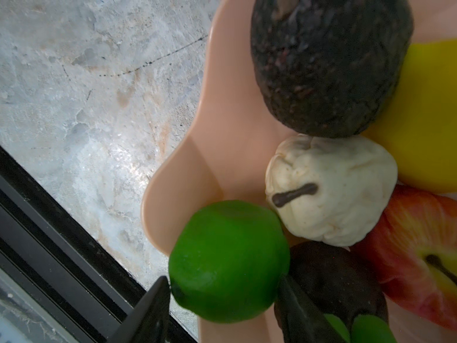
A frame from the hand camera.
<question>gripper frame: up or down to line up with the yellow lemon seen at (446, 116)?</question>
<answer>up</answer>
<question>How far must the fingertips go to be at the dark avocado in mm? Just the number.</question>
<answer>94</answer>
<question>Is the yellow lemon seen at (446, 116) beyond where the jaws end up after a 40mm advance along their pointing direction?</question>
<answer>nope</answer>
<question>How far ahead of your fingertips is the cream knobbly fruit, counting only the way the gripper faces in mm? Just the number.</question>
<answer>9</answer>
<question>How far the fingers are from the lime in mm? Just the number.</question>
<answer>19</answer>
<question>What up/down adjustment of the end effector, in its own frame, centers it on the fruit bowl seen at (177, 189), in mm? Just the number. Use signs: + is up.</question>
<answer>34</answer>
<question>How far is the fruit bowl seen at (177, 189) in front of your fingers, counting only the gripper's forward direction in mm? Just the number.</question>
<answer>27</answer>
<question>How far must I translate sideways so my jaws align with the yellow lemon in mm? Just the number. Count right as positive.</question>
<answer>98</answer>
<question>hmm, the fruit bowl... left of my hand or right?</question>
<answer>left</answer>
